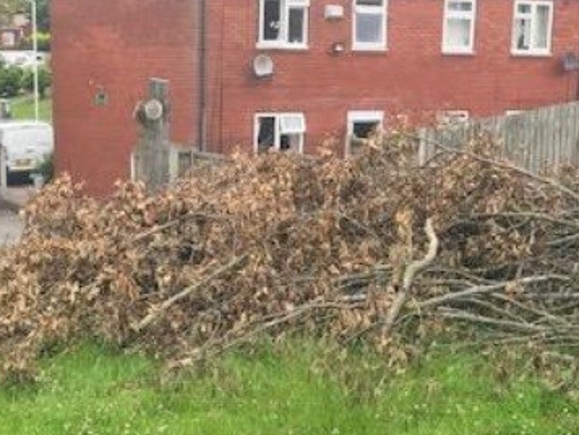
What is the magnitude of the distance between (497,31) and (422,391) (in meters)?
19.3

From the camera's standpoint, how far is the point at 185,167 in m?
11.1

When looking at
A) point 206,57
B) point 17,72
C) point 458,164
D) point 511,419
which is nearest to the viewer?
point 511,419

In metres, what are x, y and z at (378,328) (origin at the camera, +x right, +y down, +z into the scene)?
(0.53, 0.66, 6.27)

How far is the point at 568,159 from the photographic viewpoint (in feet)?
36.1

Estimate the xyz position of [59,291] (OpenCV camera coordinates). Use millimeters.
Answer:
(-1634, 525, 7222)

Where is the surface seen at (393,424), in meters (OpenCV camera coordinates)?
(0.53, 1.07, 5.47)

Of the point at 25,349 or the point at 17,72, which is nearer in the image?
the point at 25,349

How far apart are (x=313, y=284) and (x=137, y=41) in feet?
54.2

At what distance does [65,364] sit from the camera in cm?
673

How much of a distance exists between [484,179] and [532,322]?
4.60 feet

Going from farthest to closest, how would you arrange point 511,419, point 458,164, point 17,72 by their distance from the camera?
1. point 17,72
2. point 458,164
3. point 511,419

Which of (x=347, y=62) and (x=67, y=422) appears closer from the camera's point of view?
(x=67, y=422)

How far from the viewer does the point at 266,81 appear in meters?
21.2

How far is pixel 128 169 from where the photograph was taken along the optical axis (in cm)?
2293

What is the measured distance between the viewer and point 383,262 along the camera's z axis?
7.14 meters

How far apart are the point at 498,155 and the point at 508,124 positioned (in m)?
3.68

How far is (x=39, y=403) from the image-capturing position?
6036 mm

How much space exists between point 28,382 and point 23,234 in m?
2.21

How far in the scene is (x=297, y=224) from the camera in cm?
746

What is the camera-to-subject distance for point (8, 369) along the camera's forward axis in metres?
6.28

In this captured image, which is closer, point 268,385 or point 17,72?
point 268,385

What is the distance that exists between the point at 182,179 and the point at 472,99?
16130 mm
